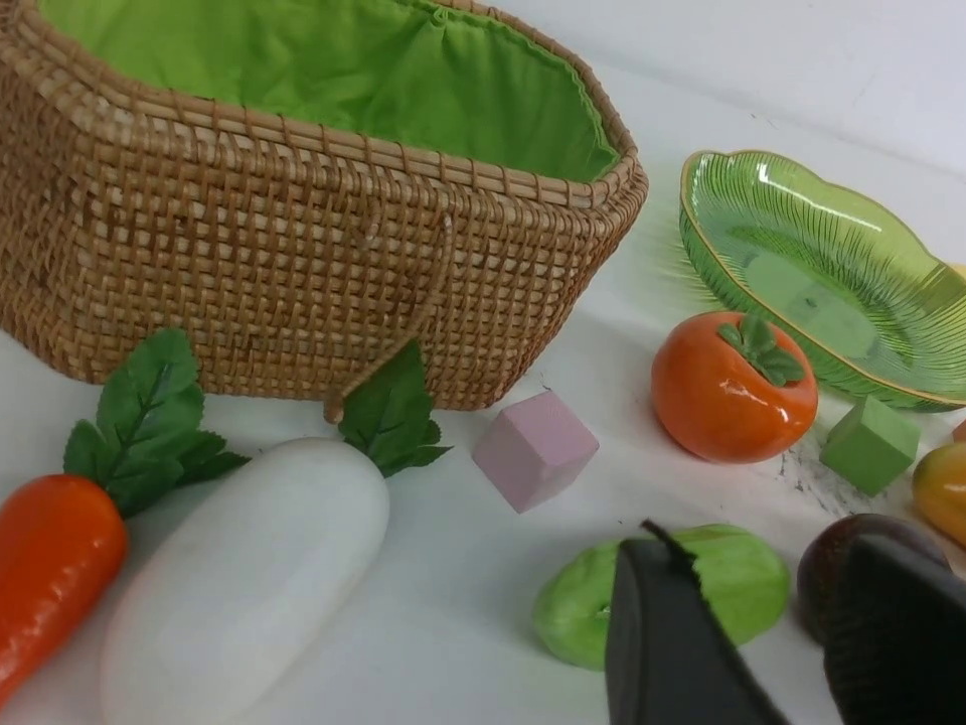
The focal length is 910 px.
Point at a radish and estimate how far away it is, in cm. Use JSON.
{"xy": [242, 587], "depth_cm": 27.2}
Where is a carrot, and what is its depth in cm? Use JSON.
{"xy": [40, 565], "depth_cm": 26.3}
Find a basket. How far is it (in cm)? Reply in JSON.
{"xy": [223, 220], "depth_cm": 31.6}
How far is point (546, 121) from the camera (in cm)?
43.2
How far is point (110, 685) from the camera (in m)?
0.260
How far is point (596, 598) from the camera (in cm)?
33.1
